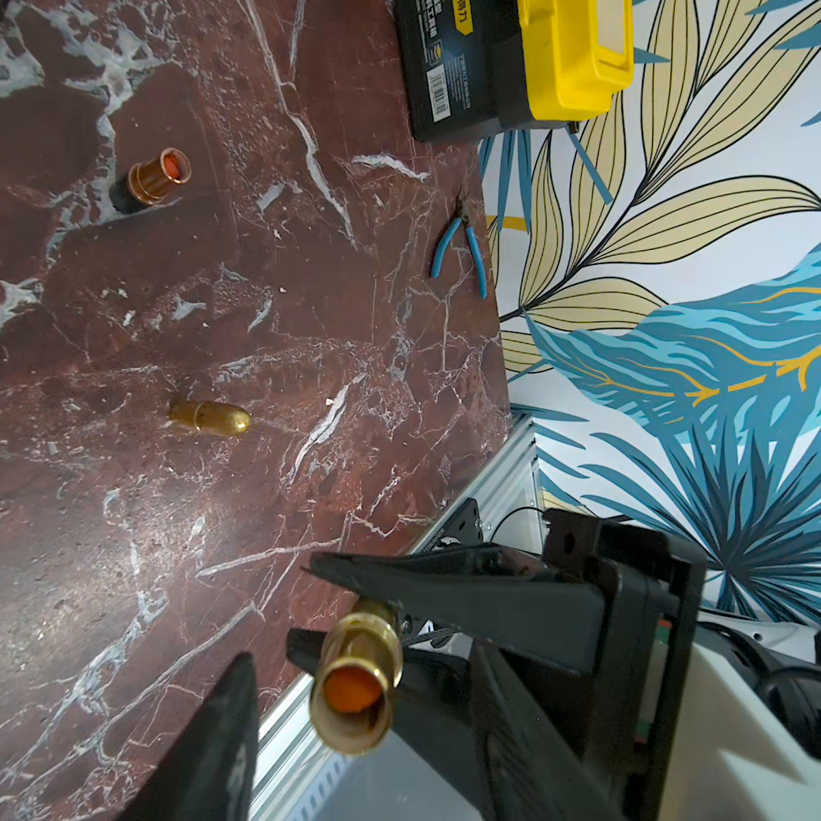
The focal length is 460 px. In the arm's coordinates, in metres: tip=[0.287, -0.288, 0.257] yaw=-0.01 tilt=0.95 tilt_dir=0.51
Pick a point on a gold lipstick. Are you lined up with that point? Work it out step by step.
Gold lipstick: pixel (354, 685)
Going straight down, the gripper lands at: (354, 662)
Error right in the image ≈ 0.001 m
Error up in the image ≈ -0.005 m
Image right, in the arm's axes = (cos(yaw), sin(yaw)) = (cos(-0.01), sin(-0.01)) = (1.000, -0.010)
Image up, in the arm's axes = (-sin(yaw), cos(yaw)) = (0.010, 1.000)
Move = error right × image right + error up × image up = 0.001 × (1.000, -0.010) + (-0.005) × (0.010, 1.000) = (0.001, -0.005) m
Goal = tip + move = (0.287, -0.288) + (0.001, -0.005) = (0.288, -0.293) m
Distance to move = √(0.001² + (-0.005)²) = 0.005 m
Lined up (within 0.02 m)? 0.005 < 0.02, so yes
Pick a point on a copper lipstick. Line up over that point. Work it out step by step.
Copper lipstick: pixel (149, 179)
Going straight down, the gripper lands at: (354, 662)
Error right in the image ≈ 0.047 m (measured parallel to the ground, though from here the point appears left of the landing spot)
Error up in the image ≈ 0.156 m
Image right, in the arm's axes = (cos(yaw), sin(yaw)) = (cos(-0.01), sin(-0.01)) = (1.000, -0.010)
Image up, in the arm's axes = (-sin(yaw), cos(yaw)) = (0.010, 1.000)
Move = error right × image right + error up × image up = 0.047 × (1.000, -0.010) + 0.156 × (0.010, 1.000) = (0.049, 0.156) m
Goal = tip + move = (0.287, -0.288) + (0.049, 0.156) = (0.336, -0.132) m
Distance to move = √(0.049² + 0.156²) = 0.164 m
Lined up before the move (within 0.02 m)? 0.164 ≥ 0.02, so no
